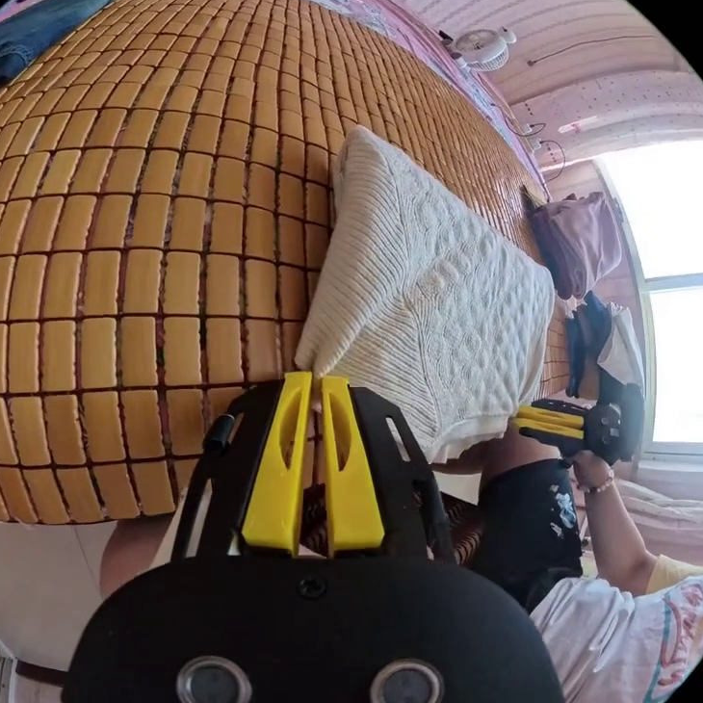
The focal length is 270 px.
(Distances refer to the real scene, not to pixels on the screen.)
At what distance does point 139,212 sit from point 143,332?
8.1 cm

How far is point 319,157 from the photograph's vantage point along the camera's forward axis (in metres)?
0.21

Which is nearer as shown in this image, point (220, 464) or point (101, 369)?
point (220, 464)

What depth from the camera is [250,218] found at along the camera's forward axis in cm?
17.2

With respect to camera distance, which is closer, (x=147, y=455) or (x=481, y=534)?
(x=147, y=455)

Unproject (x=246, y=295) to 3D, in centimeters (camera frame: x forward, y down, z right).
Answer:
(16.6, -3.8, -6.8)

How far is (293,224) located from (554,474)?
608mm

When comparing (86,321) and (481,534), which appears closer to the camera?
(86,321)

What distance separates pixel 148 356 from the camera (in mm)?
127

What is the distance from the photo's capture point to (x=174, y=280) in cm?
13.9

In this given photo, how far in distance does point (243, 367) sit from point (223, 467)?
100 mm

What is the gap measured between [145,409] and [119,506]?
67mm

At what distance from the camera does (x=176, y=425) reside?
0.13 metres

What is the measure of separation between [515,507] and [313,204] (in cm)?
54.8

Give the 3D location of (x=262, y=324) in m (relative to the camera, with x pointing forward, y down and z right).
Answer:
(0.172, -0.019, -0.058)

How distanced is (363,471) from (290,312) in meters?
0.14

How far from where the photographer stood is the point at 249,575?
0.04 meters

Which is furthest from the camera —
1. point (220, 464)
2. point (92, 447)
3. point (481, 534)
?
point (481, 534)

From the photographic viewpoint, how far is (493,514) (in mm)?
401

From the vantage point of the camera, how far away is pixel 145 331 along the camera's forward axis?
127mm

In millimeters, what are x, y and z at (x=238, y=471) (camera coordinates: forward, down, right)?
(69, 35, -33)

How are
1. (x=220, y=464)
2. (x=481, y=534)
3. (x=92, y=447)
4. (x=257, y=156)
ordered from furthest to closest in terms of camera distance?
(x=481, y=534) > (x=257, y=156) > (x=92, y=447) > (x=220, y=464)

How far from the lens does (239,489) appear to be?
64 millimetres
